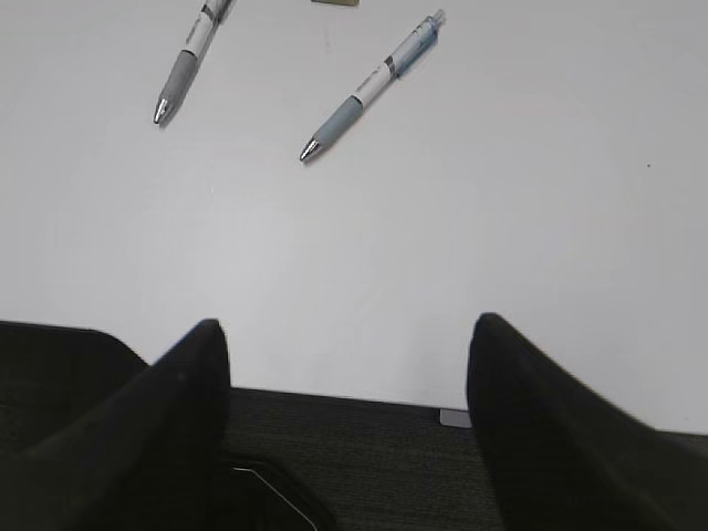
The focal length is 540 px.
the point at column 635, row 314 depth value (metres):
0.309
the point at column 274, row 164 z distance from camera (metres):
0.343
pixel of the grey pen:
column 186, row 64
